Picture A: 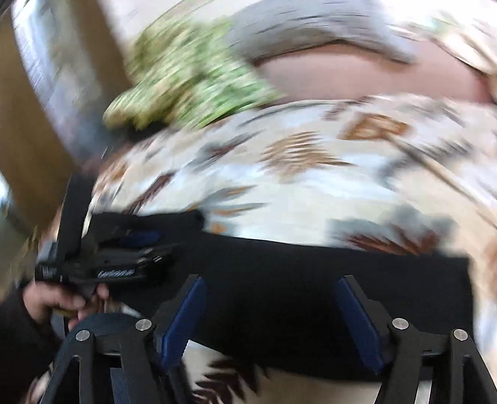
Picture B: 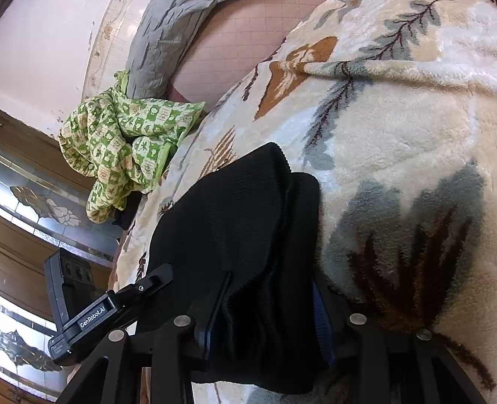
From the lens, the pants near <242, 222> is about 0.139 m away.
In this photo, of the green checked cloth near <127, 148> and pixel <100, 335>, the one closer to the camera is pixel <100, 335>.
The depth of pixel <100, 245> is 1.141 m.
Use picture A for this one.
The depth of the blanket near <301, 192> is 0.295 m.
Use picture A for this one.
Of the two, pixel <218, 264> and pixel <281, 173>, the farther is pixel <281, 173>.
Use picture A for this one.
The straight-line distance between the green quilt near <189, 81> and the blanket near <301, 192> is 0.539 m.
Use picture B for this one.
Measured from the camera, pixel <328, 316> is 0.074 m away.
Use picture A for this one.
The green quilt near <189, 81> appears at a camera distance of 0.610 m.
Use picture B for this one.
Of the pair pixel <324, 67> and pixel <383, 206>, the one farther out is pixel <324, 67>.
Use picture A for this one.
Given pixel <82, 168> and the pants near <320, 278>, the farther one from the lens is pixel <82, 168>.
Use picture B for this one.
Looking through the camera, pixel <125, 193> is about 0.731 m away.
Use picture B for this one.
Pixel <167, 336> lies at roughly 0.067 m from the camera.
